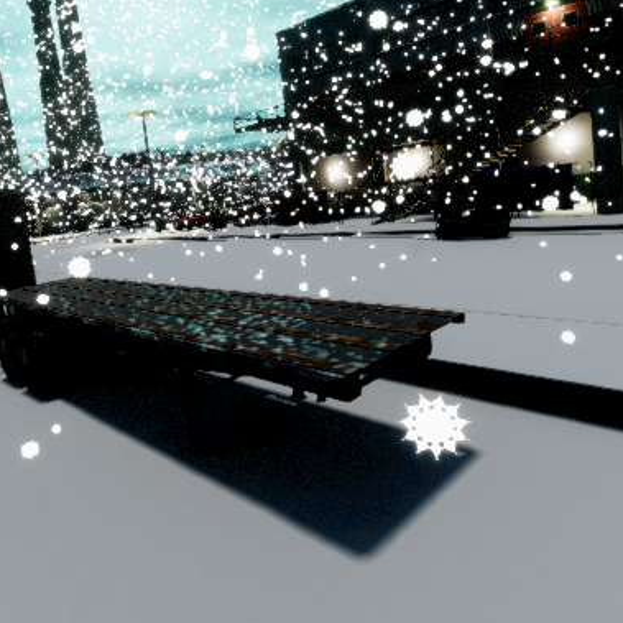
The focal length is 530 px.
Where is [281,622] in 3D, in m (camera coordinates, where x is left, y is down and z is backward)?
(0.25, 2.23, -4.21)

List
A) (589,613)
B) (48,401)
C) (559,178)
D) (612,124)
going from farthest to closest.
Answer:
(559,178) > (612,124) > (48,401) > (589,613)

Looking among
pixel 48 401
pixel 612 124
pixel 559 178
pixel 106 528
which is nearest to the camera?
pixel 106 528

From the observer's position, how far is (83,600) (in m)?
4.26

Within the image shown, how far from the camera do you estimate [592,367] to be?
23.5 feet

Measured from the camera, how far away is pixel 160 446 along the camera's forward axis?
281 inches

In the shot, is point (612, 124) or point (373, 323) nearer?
point (373, 323)

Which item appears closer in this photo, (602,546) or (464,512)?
(602,546)

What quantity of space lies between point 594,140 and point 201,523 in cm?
2176

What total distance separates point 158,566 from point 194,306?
3.78 m

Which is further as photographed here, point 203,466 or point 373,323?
point 203,466

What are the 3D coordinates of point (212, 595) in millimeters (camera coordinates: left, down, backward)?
(804, 2183, -4420)

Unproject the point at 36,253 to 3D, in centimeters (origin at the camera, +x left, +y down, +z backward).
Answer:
(2217, -466, -4008)

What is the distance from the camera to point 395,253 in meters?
19.5

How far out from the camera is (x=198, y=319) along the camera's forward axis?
6.93m

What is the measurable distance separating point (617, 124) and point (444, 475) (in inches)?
783

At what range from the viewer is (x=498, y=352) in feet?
26.1

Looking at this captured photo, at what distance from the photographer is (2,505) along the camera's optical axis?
594cm

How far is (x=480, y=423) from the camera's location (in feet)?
23.0

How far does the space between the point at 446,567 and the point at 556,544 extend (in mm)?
953

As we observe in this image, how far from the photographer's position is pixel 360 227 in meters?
27.8

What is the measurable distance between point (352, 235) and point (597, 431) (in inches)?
797

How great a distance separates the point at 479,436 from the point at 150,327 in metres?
4.21
